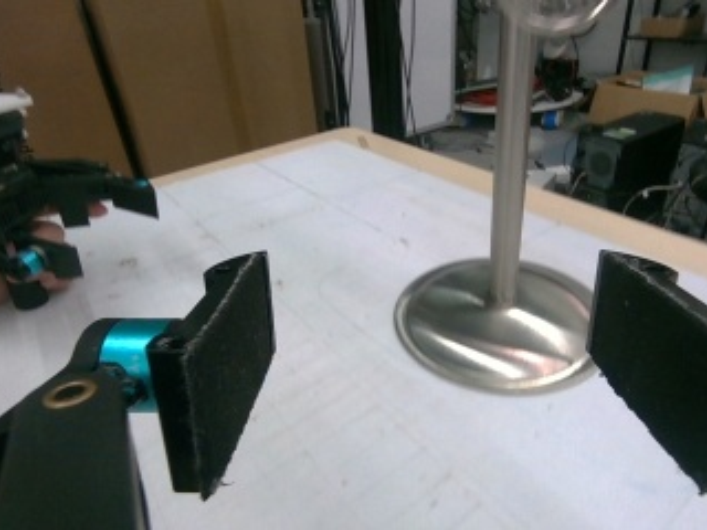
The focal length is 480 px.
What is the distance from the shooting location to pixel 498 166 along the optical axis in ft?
0.913

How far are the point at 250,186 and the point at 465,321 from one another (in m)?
0.363

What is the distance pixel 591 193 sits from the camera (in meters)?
1.648

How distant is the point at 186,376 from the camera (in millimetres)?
68

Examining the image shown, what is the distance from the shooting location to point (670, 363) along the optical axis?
0.076 m

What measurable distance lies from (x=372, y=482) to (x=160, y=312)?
0.226 metres

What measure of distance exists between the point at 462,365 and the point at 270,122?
193.6 centimetres

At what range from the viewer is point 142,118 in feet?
5.828

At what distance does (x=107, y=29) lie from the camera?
1620 mm

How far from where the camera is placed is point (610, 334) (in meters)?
0.094

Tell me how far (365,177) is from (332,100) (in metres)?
1.908

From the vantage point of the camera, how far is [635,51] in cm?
299.5

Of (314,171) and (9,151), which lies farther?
(314,171)

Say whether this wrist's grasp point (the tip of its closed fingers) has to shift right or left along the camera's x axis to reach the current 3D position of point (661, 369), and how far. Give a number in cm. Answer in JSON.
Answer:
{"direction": "right", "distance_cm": 3.7}

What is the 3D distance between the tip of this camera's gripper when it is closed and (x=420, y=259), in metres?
0.299

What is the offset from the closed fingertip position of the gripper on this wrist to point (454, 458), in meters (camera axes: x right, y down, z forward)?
(0.036, 0.092, 0.129)

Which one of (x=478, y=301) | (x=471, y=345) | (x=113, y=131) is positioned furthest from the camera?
(x=113, y=131)

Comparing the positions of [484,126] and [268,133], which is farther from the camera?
[484,126]

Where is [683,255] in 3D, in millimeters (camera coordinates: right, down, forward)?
(272, -8, 378)

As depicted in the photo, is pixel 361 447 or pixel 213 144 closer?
pixel 361 447

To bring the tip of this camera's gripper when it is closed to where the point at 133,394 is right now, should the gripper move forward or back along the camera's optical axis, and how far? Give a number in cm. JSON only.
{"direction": "back", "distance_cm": 4.1}

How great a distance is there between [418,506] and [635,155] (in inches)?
64.49

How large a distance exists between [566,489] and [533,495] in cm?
1.6

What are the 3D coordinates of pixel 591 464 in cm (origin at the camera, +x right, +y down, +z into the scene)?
(11.6, 9.8, 22.8)

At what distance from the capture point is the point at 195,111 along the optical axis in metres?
1.871

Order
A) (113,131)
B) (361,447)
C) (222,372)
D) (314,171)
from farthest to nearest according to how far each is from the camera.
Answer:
1. (113,131)
2. (314,171)
3. (361,447)
4. (222,372)

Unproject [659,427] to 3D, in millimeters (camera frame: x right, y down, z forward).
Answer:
(53, 28, 79)
